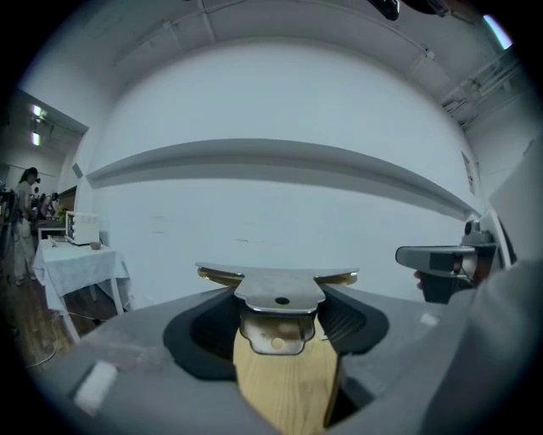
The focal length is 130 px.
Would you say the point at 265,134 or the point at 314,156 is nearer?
the point at 265,134

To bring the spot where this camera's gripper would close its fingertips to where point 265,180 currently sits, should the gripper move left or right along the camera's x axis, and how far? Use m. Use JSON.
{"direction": "left", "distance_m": 0.052}

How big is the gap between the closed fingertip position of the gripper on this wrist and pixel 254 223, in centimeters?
56.1

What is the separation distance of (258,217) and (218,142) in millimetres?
434

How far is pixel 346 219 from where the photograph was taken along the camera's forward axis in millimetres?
650

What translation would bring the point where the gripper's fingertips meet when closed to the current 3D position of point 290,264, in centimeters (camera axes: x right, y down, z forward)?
(8.2, 18.6, 53.6)

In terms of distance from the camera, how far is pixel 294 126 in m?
0.524

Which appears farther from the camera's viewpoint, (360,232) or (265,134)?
(360,232)

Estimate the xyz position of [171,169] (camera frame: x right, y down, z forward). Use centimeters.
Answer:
(-67.4, -32.9, 68.7)

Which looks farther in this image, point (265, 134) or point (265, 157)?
point (265, 157)

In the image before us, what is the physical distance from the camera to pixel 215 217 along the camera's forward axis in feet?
2.188

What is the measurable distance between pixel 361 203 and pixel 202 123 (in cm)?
98.8

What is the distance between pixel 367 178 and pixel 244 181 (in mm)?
730

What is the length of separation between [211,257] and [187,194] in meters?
0.399

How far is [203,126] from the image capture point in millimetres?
533

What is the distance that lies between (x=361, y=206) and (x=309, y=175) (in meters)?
0.354

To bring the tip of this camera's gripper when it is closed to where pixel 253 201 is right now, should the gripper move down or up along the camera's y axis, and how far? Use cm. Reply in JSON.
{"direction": "up", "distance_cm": 14.5}

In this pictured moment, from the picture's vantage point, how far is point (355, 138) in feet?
1.703

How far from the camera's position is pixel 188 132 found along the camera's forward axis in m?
0.532

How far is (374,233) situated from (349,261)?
233 mm

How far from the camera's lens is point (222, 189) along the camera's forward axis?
67.2cm

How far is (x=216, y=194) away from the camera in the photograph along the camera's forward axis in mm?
672

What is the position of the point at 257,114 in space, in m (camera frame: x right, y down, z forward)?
(-0.079, -0.524, 0.532)

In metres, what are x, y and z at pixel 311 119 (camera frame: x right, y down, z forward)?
(0.190, -0.495, 0.527)

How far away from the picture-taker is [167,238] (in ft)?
2.190
